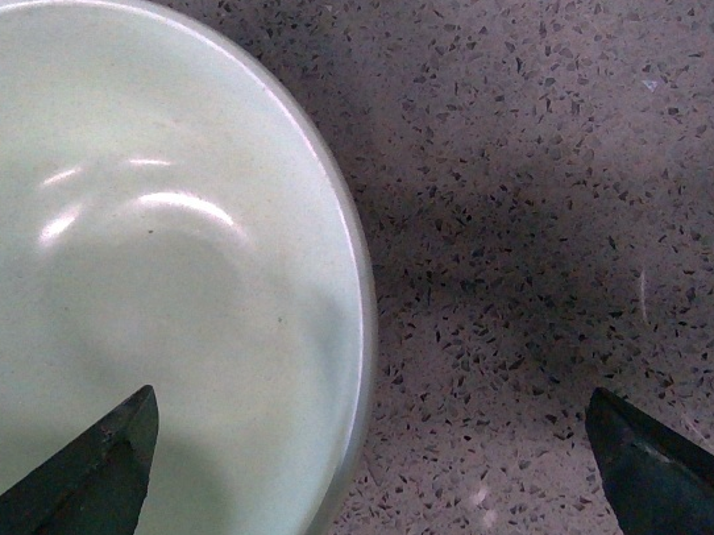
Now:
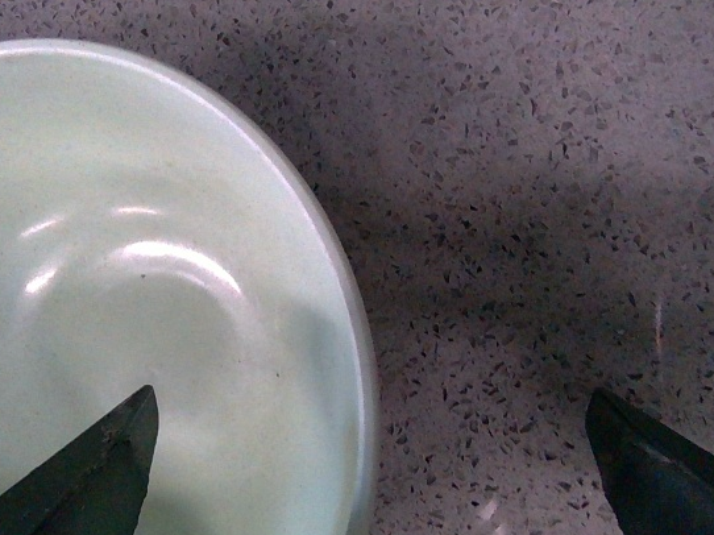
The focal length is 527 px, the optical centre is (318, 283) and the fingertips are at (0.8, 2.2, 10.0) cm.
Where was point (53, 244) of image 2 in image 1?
[63, 200]
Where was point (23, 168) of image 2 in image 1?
[37, 124]
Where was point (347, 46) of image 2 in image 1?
[342, 11]
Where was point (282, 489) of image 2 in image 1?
[286, 425]
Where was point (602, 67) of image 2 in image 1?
[583, 26]
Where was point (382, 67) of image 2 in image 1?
[376, 30]
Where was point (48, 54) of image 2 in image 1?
[67, 5]
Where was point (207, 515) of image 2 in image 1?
[215, 453]
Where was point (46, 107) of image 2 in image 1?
[64, 61]
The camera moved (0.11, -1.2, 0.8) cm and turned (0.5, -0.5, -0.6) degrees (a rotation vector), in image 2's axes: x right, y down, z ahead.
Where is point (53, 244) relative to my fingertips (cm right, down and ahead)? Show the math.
Match in image 1: (63, 200)
Lens distortion: small
With the camera's turn undone = (63, 200) rotated by (-0.5, 0.5, 0.6) degrees = (70, 202)
Disparity in y = 202 − 244 = -42 px
Pixels from centre = 202 − 283 = -81 px
Depth = (focal length × move down − pixels from centre × move ahead) / disparity = (527 × (-1.2) − (-81) × 0.8) / (-42) = (-632.4 − (-64.8)) / (-42) = -567.6 / (-42) = 13.5 cm
Right of the camera = (x − centre x) × depth / focal length = (53 − 318) × 13.5 / 527 = -6.8 cm
Down from the camera = (y − centre y) × depth / focal length = (244 − 283) × 13.5 / 527 = -1.0 cm
From the fingertips = (right, down, depth) − fingertips = (-6.8, -1.0, 13.5) − (0.8, 2.2, 10.0) = (-7.6, -3.2, 3.5) cm
If I closed now, would that point be between the fingertips? no
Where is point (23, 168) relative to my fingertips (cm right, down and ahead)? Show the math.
Match in image 1: (37, 124)
Lens distortion: small
With the camera's turn undone = (37, 124) rotated by (-0.5, 0.5, 0.6) degrees = (45, 127)
Disparity in y = 127 − 168 = -41 px
Pixels from centre = 127 − 283 = -156 px
Depth = (focal length × move down − pixels from centre × move ahead) / disparity = (527 × (-1.2) − (-156) × 0.8) / (-41) = (-632.4 − (-124.8)) / (-41) = -507.6 / (-41) = 12.4 cm
Right of the camera = (x − centre x) × depth / focal length = (23 − 318) × 12.4 / 527 = -6.9 cm
Down from the camera = (y − centre y) × depth / focal length = (168 − 283) × 12.4 / 527 = -2.7 cm
From the fingertips = (right, down, depth) − fingertips = (-6.9, -2.7, 12.4) − (0.8, 2.2, 10.0) = (-7.7, -4.9, 2.4) cm
If I closed now, would that point be between the fingertips? no
